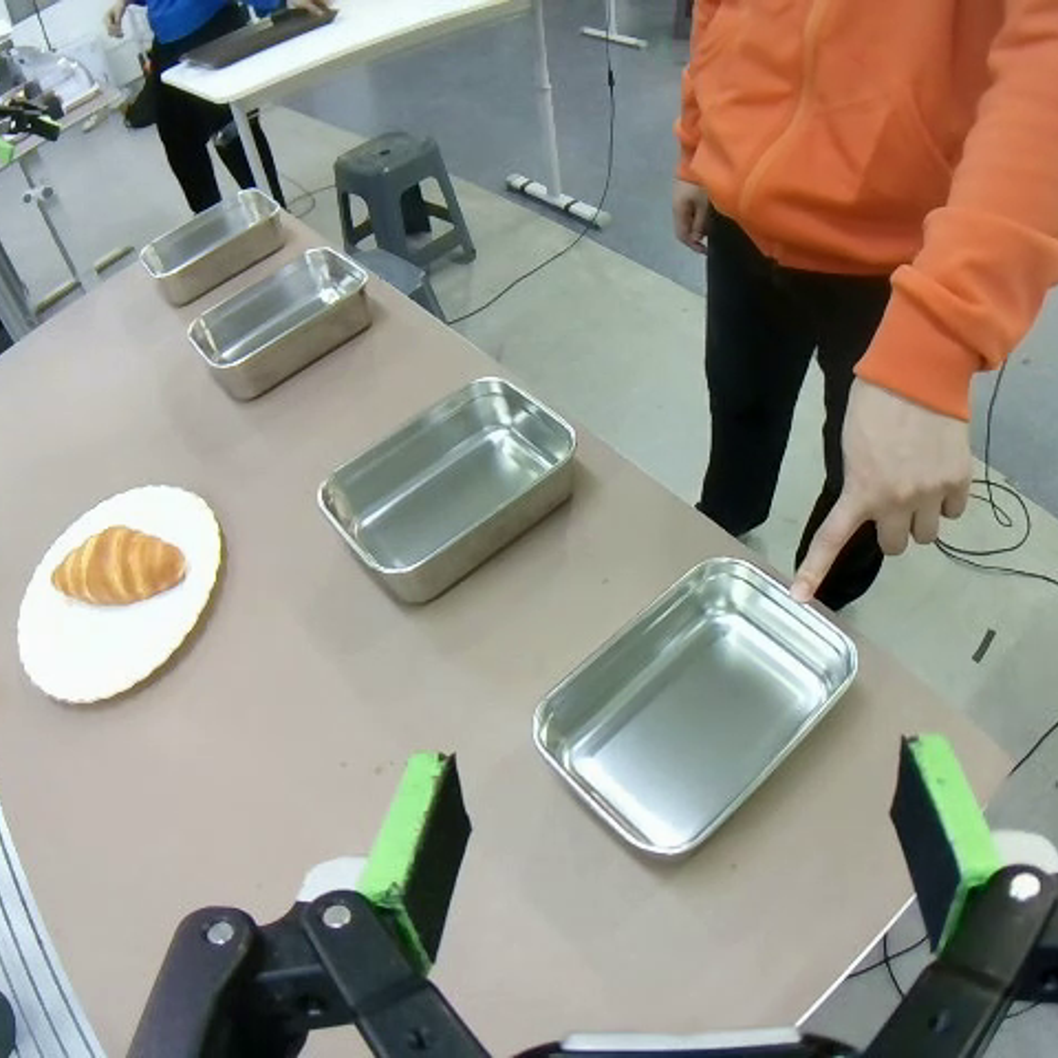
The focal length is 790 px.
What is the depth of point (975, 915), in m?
0.091
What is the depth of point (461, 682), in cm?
53.2
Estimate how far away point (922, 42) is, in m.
0.555
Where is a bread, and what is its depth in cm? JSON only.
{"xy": [120, 565], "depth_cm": 55.6}
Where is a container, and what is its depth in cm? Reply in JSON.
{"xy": [697, 697], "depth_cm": 52.0}
